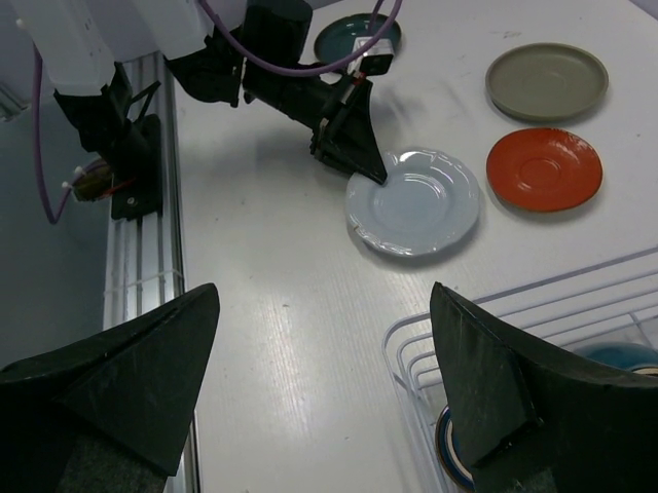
Range to the point at (43,169)?
A) 30 cm
B) 64 cm

B)

Find the depth of the point at (255,122).
A) 187 cm
B) 88 cm
C) 128 cm
D) 60 cm

D)

For the log: distance between the point at (172,426) and the point at (12,149)?
A) 42 cm
B) 152 cm
C) 80 cm

C)

The point at (218,463) and the point at (12,149): which of them is farther from the lens?
A) the point at (218,463)
B) the point at (12,149)

B)

Less than 87 cm from the camera: is that where the point at (361,302) is?
A) Yes
B) No

A)

Which is the far one, the point at (485,25) or the point at (172,426)?
A) the point at (172,426)
B) the point at (485,25)

B)

How far is the point at (255,122) located from the point at (218,463)?
A) 45 cm
B) 27 cm

A)

how far apart the point at (485,25) and the point at (43,169)
A) 74 cm
B) 172 cm
C) 112 cm

A)

